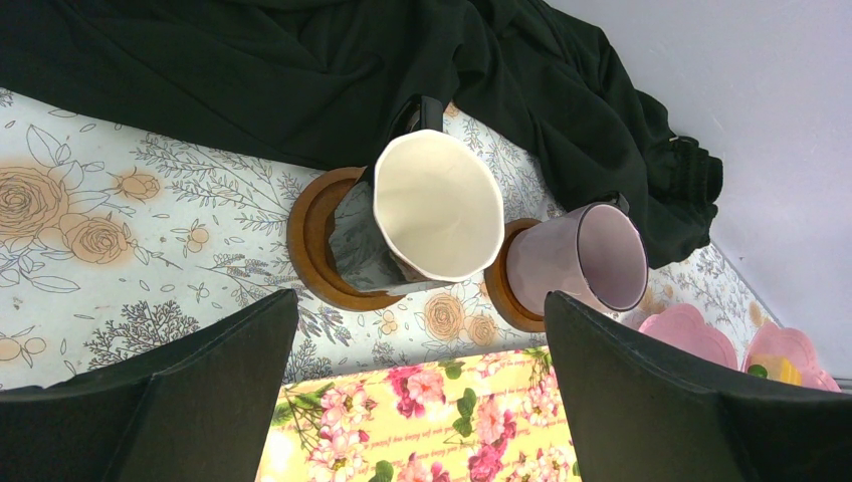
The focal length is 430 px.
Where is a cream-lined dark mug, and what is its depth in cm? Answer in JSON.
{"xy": [415, 238], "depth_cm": 31.3}
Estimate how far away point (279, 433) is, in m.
0.270
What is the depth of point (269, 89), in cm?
29.0
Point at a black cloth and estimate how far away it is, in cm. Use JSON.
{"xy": [276, 79], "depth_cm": 29.2}
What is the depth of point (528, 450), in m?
0.368
